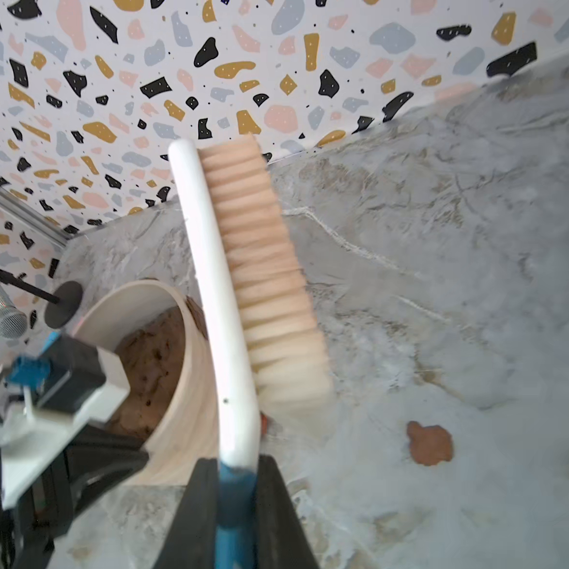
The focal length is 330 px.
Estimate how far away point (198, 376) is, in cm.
30.1
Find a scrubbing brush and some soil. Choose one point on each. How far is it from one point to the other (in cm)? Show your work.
Scrubbing brush: pixel (248, 352), depth ≈ 9.4 cm
Soil: pixel (151, 349), depth ≈ 40.6 cm
Gap across the image ≈ 12.2 cm
Depth gap = 40.6 - 9.4 = 31.2 cm
Distance = √(gap across the image² + depth gap²) = √(12.2² + 31.2²) = 33.5 cm
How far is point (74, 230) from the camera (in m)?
0.92
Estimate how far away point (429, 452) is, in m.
0.32
